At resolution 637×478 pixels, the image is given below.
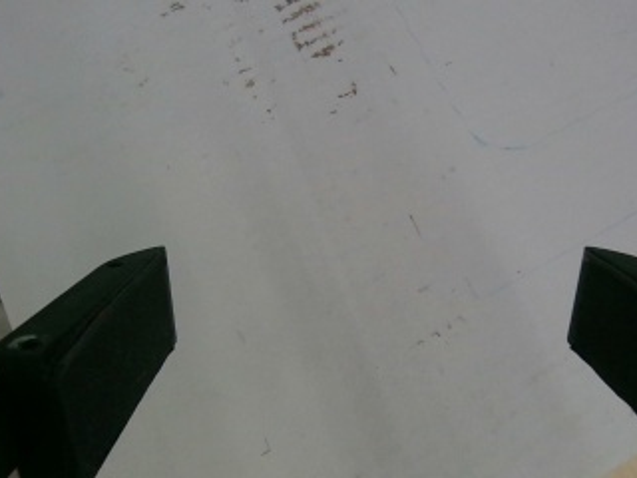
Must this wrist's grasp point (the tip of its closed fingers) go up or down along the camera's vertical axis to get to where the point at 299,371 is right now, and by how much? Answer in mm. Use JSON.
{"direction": "down", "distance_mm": 68}

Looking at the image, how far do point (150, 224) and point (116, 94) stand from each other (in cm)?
8.8

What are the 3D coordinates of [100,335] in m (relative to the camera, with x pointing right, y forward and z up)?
(-0.034, 0.068, -0.015)

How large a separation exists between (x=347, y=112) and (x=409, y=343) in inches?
5.91

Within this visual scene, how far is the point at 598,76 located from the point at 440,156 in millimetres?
131

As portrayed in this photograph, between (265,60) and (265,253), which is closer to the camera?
(265,253)

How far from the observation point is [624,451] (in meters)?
0.25

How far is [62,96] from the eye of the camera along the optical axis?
0.27m

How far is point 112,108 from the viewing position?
274 mm

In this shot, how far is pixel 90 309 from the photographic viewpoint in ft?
0.23

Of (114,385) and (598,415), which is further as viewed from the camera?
(598,415)

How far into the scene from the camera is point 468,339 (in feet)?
0.84

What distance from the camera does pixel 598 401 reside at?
0.828 ft

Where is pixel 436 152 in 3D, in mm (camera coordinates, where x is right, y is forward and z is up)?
(77, 277, 56)

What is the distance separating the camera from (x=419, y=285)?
10.26 inches

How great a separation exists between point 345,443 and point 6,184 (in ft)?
0.82

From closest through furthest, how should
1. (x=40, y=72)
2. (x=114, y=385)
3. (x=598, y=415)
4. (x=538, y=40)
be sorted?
(x=114, y=385) → (x=598, y=415) → (x=40, y=72) → (x=538, y=40)

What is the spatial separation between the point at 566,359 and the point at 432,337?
0.08 metres

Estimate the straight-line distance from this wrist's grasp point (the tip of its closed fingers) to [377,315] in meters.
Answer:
0.15

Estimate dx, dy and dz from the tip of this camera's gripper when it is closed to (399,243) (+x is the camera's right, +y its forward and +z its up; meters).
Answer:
(0.038, 0.153, 0.005)

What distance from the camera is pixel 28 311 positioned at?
0.25 meters

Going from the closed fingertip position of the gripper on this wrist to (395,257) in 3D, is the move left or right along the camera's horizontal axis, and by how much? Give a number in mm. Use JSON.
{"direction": "right", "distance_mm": 35}

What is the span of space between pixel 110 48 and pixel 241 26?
8.5 centimetres

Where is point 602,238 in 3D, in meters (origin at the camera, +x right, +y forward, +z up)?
(0.183, 0.272, 0.001)

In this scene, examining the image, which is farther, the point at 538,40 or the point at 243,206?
the point at 538,40

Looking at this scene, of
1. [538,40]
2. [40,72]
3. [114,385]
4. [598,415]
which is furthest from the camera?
[538,40]

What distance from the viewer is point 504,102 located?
0.29m
